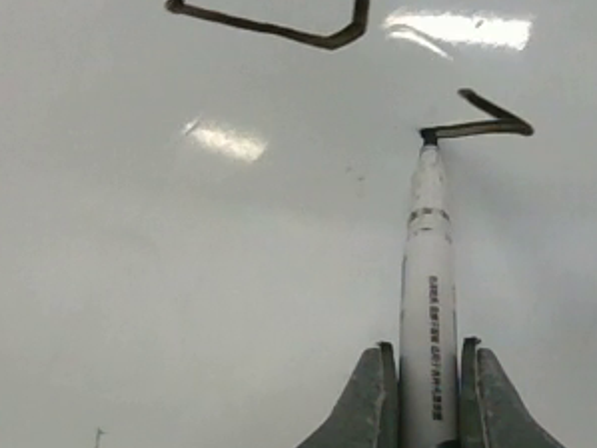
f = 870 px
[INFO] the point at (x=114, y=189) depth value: 22.5 cm
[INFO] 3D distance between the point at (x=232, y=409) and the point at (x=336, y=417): 14.3 cm
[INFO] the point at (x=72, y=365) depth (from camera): 26.1 cm
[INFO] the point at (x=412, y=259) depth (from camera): 16.1 cm
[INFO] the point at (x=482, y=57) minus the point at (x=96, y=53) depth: -3.2 cm
